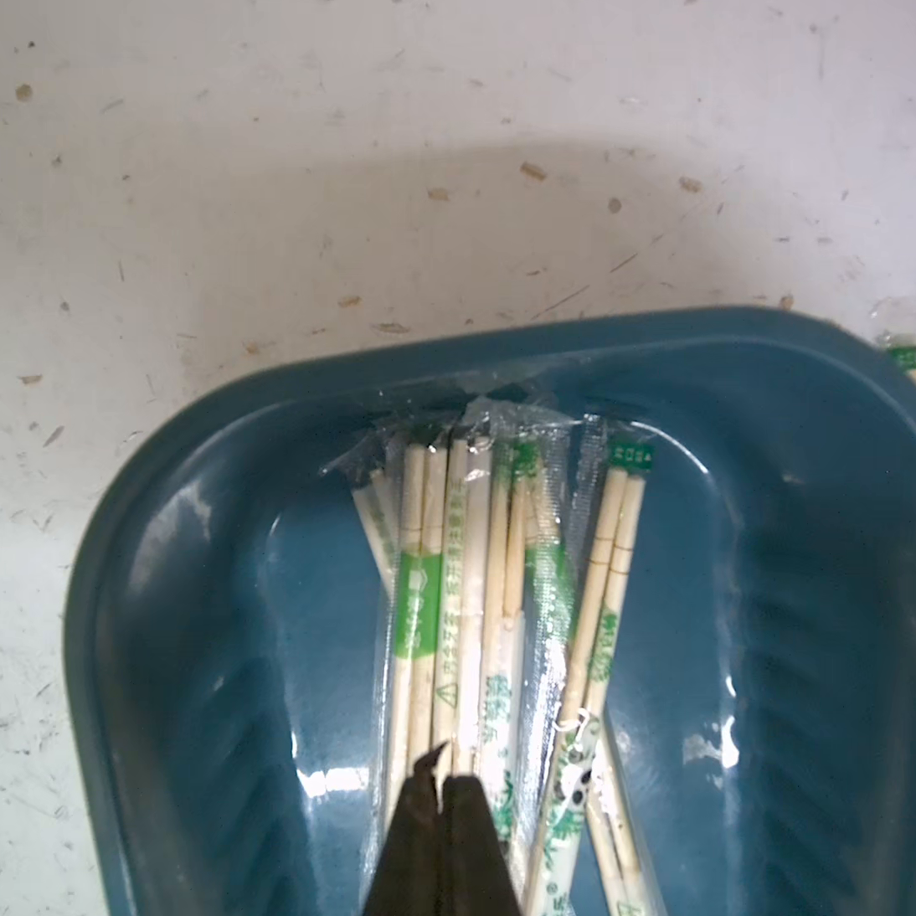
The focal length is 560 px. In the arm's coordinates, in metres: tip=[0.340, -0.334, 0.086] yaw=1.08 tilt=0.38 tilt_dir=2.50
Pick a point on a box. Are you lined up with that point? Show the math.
Box: at (181, 614)
Going straight down, the gripper lands at: (431, 680)
Error right in the picture ≈ -0.054 m
Error up in the picture ≈ 0.022 m
Picture right, in the arm's axes = (cos(yaw), sin(yaw)) = (cos(1.08), sin(1.08)) = (0.471, 0.882)
Picture up, in the arm's axes = (-sin(yaw), cos(yaw)) = (-0.882, 0.471)
Move = error right × picture right + error up × picture up = -0.054 × (0.471, 0.882) + 0.022 × (-0.882, 0.471) = (-0.045, -0.037) m
Target = tip + move = (0.340, -0.334) + (-0.045, -0.037) = (0.295, -0.371) m
Length of the move = √((-0.045)² + (-0.037)²) = 0.058 m
Lined up (within 0.02 m)? 0.058 ≥ 0.02, so no
